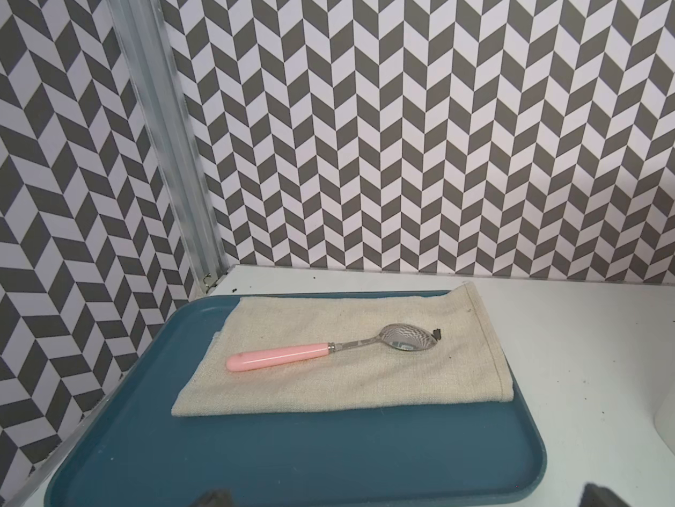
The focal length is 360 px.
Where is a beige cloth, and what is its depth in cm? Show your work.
Position in the image: (376, 375)
Opposite edges: (204, 357), (498, 341)
Span in the image = √((498 - 204)² + (357 - 341)²) = 294 px
Real span ≈ 26.4 cm
Depth = focal length × real span / span in the image = 360 × 26.4 / 294 = 32.3 cm
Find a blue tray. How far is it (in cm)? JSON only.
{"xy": [404, 458], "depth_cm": 25.0}
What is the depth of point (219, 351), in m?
0.330
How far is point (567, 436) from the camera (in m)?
0.270
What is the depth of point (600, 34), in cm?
37.4
